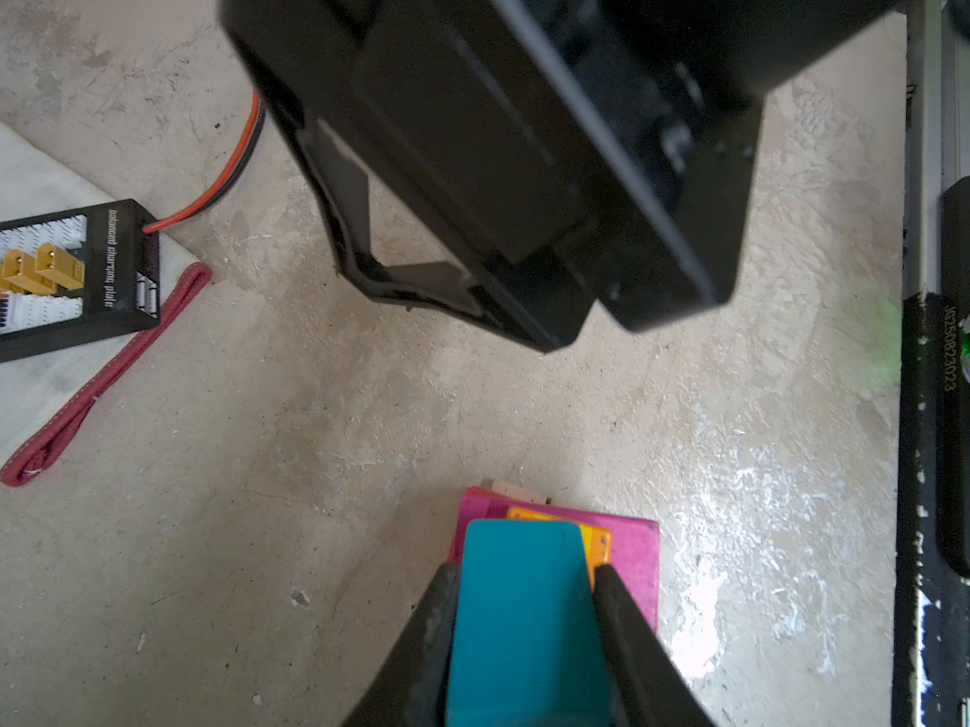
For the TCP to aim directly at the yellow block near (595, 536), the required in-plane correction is 1.9 centimetres to the right and 0.1 centimetres up.
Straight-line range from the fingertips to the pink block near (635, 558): 4.0 centimetres.
